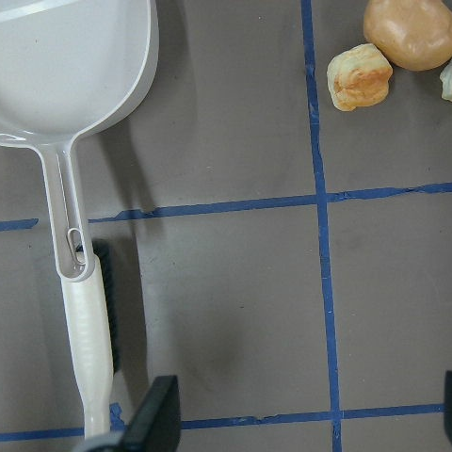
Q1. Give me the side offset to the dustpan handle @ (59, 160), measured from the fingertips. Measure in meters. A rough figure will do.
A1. left by 0.21 meters

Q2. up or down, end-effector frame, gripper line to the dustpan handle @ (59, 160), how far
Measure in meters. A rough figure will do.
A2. up by 0.09 meters

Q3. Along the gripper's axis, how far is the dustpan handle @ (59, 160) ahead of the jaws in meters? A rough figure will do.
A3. 0.25 meters

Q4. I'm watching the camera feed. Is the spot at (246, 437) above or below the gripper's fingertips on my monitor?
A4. below

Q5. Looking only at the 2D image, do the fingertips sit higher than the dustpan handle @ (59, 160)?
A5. no

